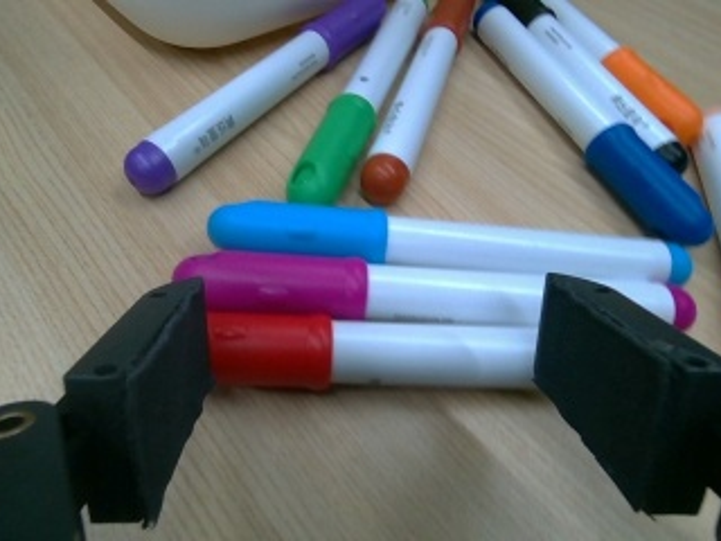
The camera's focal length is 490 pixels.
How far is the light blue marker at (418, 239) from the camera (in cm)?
13.7
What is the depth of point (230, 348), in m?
0.112
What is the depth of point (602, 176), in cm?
17.5
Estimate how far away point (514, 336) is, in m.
0.121
